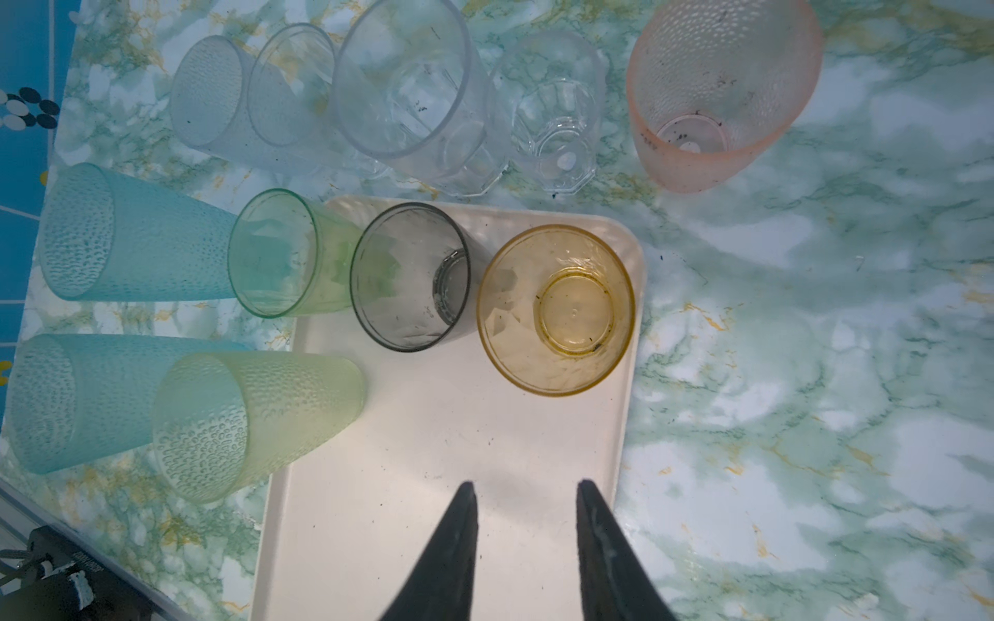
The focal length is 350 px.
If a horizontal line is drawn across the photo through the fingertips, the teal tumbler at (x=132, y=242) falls above it.
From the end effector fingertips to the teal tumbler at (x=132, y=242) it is 27.2 centimeters.
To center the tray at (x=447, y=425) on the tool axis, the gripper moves 5.4 centimeters to the left and 10.4 centimeters down.
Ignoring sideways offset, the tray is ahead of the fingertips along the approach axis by 12.9 centimeters.
